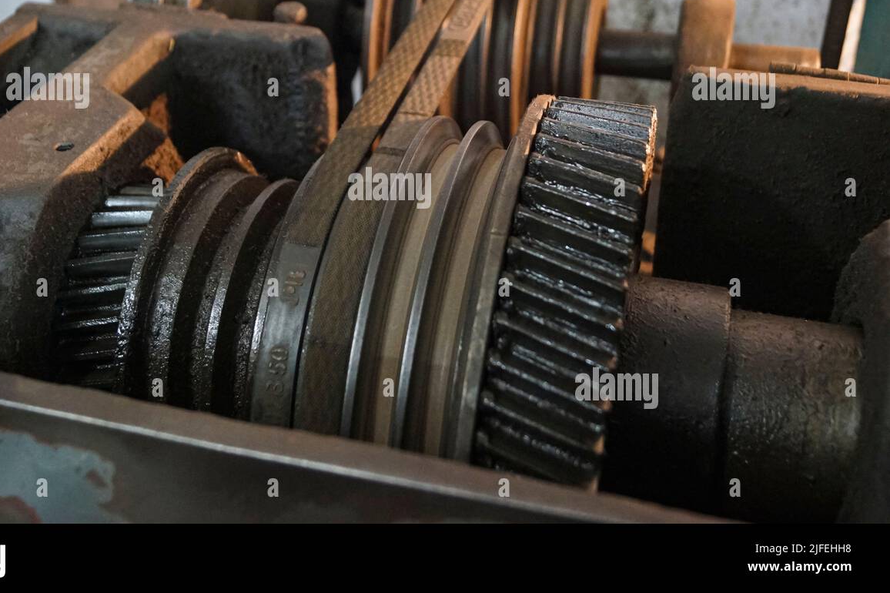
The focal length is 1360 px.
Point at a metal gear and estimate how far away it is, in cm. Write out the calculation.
Position in the image: (565, 288)
Edges: (529, 471), (600, 102)
Apparent size = √((600 - 529)² + (471 - 102)²) = 376 px
Real size ≈ 21.9 cm
Depth = focal length × real size / apparent size = 1360 × 21.9 / 376 = 79.2 cm
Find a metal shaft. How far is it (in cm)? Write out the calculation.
Position in the image: (733, 407)
Edges: (623, 349), (849, 467)
Apparent size = √((849 - 623)² + (467 - 349)²) = 255 px
Real size ≈ 15.4 cm
Depth = focal length × real size / apparent size = 1360 × 15.4 / 255 = 82.1 cm
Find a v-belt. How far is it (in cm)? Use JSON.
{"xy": [358, 149], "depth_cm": 91.7}
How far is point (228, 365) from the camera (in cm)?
88.1
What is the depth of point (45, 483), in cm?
74.1
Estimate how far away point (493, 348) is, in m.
0.778
